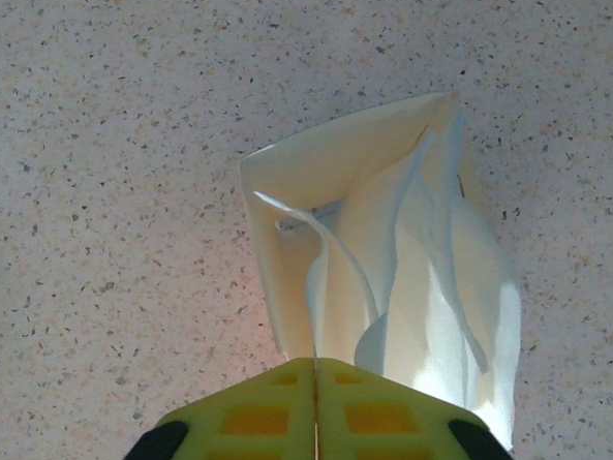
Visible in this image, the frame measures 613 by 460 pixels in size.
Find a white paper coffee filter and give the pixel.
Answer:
(334,276)

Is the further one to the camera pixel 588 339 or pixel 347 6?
pixel 347 6

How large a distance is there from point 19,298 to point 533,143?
26.5 centimetres

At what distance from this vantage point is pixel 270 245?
0.193 m

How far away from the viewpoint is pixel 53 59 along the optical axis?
0.210 meters

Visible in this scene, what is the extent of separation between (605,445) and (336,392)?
0.606ft

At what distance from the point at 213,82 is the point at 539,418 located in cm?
22.7

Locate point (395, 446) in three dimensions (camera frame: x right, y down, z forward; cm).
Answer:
(1.3, 3.1, 5.8)

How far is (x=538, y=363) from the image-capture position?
0.188 metres

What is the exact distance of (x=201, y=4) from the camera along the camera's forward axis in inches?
8.43

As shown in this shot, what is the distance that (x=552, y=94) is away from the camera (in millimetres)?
207

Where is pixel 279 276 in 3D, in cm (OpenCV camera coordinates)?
(-1.3, 2.2, 19.1)

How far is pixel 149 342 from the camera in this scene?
0.190 metres

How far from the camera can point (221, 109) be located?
20.6cm

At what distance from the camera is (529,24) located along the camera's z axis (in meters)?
0.212

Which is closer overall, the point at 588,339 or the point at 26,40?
the point at 588,339

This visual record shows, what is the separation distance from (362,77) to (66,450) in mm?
228
